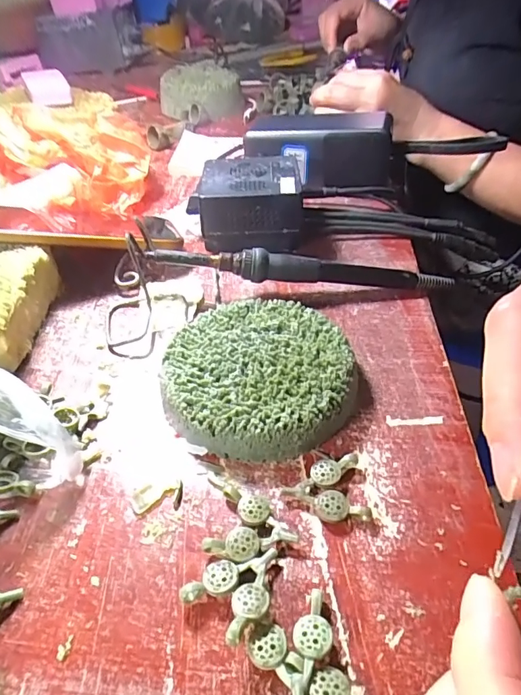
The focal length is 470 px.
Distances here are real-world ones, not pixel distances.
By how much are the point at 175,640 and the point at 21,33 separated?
0.976 meters

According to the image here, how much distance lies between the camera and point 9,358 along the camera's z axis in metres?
0.268

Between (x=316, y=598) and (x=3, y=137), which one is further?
(x=3, y=137)

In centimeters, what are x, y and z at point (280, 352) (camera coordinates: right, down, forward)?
(1.1, 0.3, 24.9)

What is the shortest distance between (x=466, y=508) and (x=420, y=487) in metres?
0.021

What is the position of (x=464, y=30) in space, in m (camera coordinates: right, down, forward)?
(0.203, -0.315, 0.462)

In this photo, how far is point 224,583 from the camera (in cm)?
18.0

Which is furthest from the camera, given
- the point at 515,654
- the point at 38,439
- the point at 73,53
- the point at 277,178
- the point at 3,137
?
the point at 73,53

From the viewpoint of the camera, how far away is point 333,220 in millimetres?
386

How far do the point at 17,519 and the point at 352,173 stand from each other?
0.377 meters

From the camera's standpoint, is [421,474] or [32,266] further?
[32,266]

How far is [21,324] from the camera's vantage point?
0.278 metres

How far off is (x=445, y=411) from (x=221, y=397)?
0.389ft

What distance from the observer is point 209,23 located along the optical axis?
3.108 feet

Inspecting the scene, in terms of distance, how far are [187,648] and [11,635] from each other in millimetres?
67

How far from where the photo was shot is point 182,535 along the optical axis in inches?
7.94

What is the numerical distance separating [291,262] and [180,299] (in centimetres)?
7.9

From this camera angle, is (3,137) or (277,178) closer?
(277,178)

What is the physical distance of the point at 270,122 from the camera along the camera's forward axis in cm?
40.8

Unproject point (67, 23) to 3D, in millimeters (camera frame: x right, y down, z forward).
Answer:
(-317, -532, 764)

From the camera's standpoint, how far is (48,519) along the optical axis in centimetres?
21.0

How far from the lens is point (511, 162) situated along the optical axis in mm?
477

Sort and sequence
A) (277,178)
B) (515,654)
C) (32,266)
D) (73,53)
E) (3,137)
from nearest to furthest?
(515,654) < (32,266) < (277,178) < (3,137) < (73,53)
